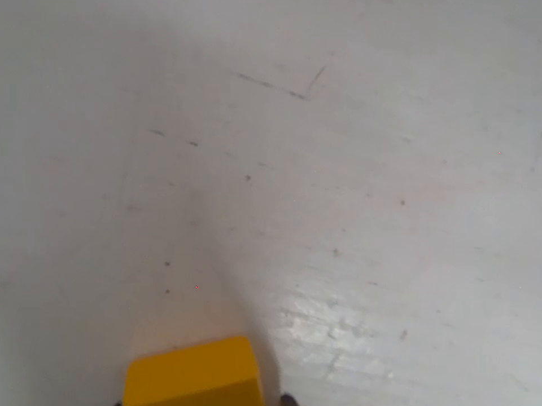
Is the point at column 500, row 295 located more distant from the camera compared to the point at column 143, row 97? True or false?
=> true
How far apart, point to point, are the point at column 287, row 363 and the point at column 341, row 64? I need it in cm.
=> ~6.5 cm
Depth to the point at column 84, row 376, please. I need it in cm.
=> ~8.3 cm
